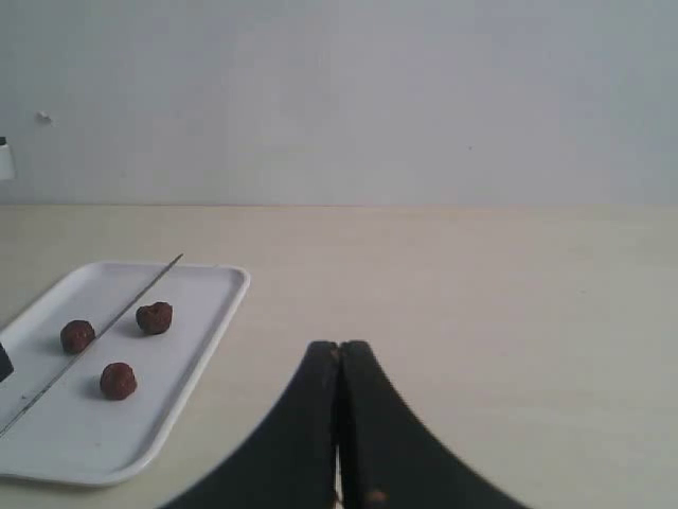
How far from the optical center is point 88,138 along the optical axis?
2.280 feet

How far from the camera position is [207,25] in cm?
61.2

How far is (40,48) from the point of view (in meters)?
0.643

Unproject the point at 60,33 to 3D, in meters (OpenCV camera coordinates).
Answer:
(-0.331, -0.239, 0.632)

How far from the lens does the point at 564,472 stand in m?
0.330

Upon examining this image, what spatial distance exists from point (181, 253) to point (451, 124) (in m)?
0.357

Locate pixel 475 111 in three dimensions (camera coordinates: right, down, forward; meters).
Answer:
(0.167, -0.145, 0.632)

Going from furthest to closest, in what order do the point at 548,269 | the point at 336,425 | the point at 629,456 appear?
the point at 548,269, the point at 629,456, the point at 336,425

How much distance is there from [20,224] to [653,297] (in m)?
0.725

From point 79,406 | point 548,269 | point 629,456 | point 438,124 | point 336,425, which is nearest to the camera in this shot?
point 336,425

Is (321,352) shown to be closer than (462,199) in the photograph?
Yes

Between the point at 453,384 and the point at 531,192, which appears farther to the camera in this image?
the point at 531,192

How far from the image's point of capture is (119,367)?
0.389 metres

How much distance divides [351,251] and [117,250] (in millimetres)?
268

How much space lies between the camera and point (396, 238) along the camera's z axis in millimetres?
618

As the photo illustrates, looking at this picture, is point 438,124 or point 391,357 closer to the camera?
point 391,357

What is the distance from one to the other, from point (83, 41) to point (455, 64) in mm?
445

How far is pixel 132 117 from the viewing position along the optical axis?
26.58 inches

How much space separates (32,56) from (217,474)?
727 mm

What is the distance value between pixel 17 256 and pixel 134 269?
0.149 metres

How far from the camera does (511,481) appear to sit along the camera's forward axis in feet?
1.067

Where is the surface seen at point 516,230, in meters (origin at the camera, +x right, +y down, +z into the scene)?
(0.215, -0.002, 0.628)

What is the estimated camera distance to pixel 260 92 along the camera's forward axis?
645mm
